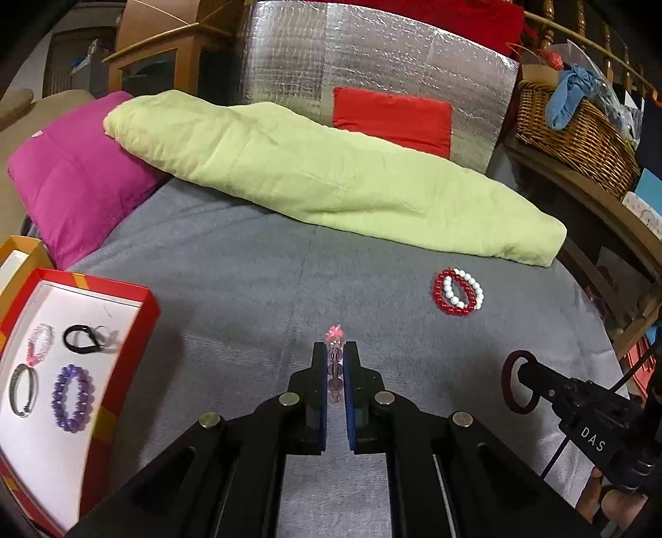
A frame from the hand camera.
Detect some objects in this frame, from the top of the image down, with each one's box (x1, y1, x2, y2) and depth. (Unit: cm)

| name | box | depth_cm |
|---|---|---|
| red cushion | [333, 87, 452, 159] | 66.5 |
| red beaded bracelet | [432, 268, 477, 316] | 27.3 |

